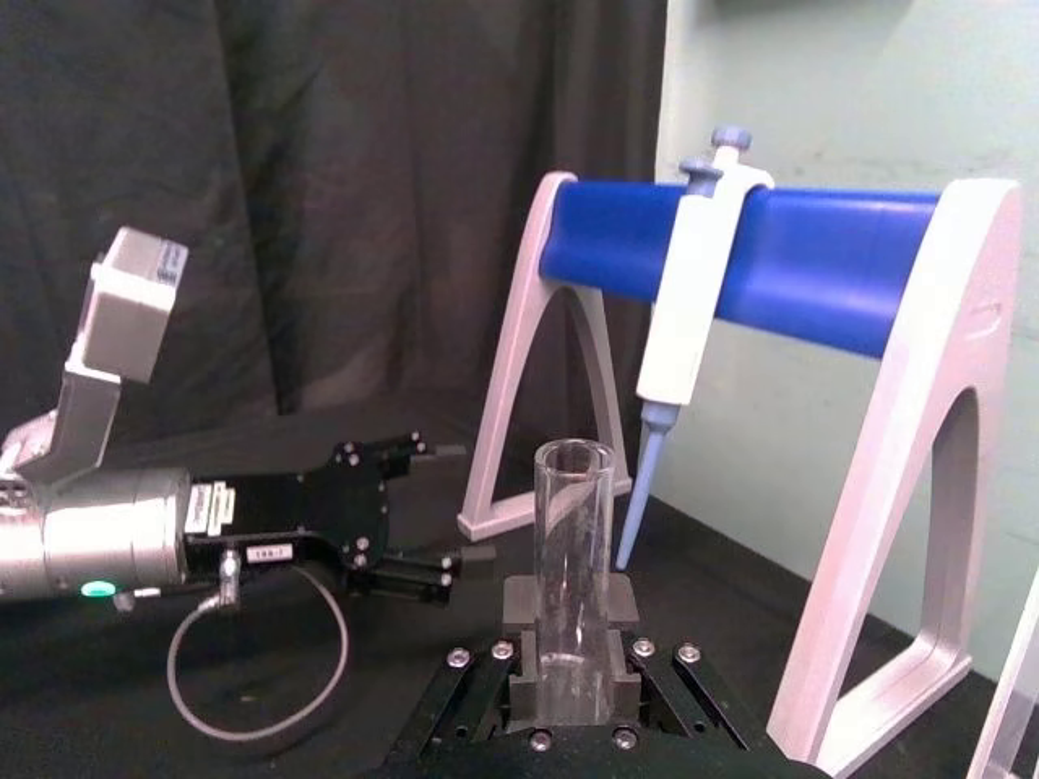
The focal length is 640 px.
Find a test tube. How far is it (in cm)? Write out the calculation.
Pixel: (557, 620)
Edges: (536, 581), (605, 582)
Apparent size = sqrt((605 - 536)**2 + (582 - 581)**2) = 69 px
Real size ~ 1.5 cm
Distance = focal length * real size / apparent size = 640 * 1.5 / 69 = 13.9 cm
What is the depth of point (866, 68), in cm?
63.4
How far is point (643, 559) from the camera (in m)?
0.491
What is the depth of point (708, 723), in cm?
12.3
